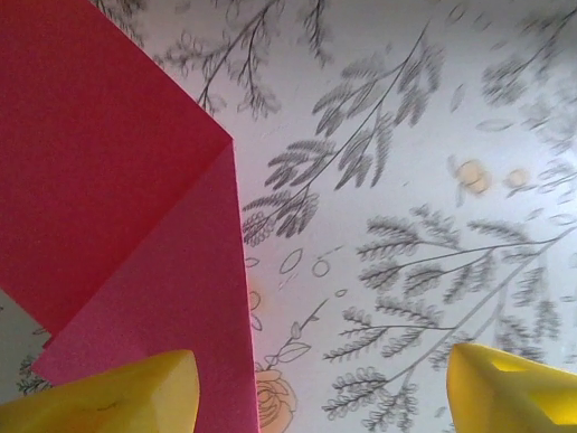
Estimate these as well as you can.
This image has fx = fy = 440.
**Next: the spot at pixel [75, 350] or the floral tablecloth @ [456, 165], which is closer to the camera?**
The spot at pixel [75, 350] is closer.

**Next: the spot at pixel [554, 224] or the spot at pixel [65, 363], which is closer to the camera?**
The spot at pixel [65, 363] is closer.

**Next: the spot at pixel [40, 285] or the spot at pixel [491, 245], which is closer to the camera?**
The spot at pixel [40, 285] is closer.

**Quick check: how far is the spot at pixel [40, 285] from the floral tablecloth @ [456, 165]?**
roughly 151 millimeters

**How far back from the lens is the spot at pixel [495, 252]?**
Its depth is about 166 millimeters.

